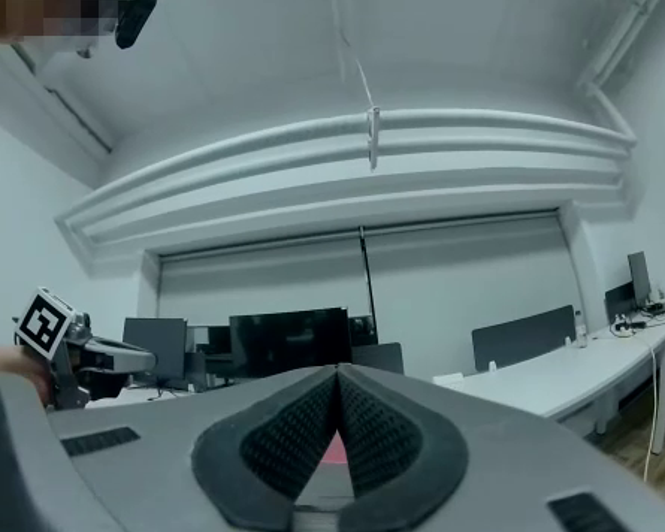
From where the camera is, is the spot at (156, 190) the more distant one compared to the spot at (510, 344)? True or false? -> true
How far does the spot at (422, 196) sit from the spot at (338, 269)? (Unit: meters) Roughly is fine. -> ~0.8 m
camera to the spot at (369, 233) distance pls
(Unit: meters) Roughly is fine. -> Around 1.6 m.
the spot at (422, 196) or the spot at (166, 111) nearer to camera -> the spot at (422, 196)
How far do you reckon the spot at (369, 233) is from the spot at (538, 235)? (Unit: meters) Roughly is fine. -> Around 1.4 m, point to point.
